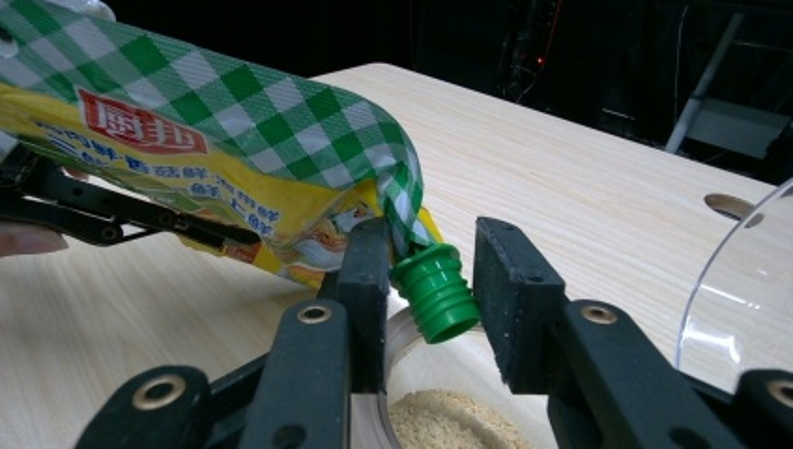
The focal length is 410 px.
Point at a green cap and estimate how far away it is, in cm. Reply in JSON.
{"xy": [427, 279], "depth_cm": 10.4}
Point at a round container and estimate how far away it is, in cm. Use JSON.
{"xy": [449, 367], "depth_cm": 23.0}
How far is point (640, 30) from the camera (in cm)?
164.0
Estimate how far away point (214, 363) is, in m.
0.224
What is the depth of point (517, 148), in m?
0.459
